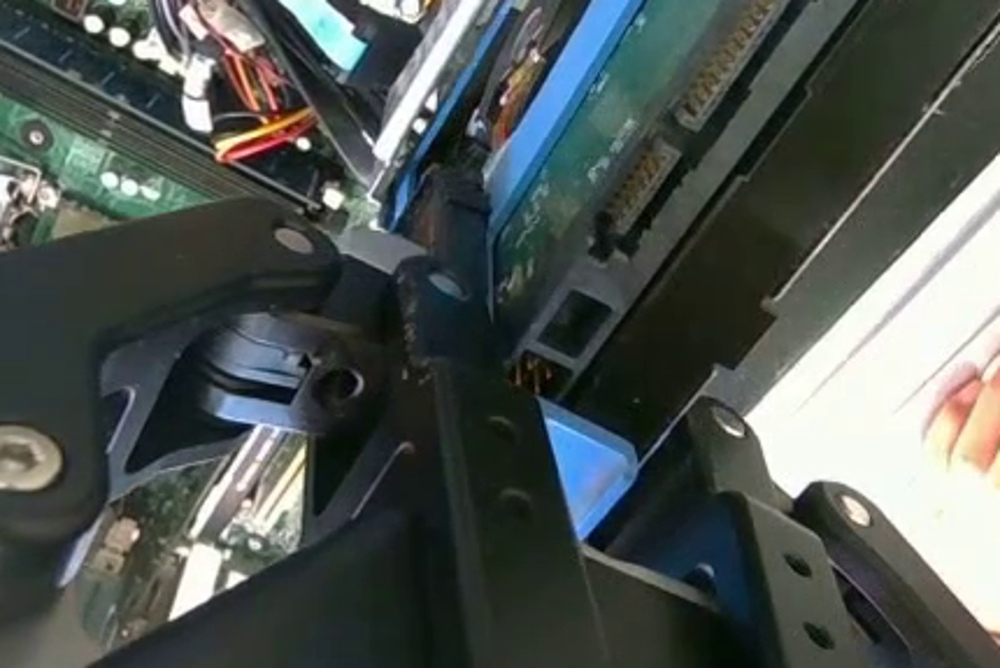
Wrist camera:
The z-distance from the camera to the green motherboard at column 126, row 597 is 408 millimeters.
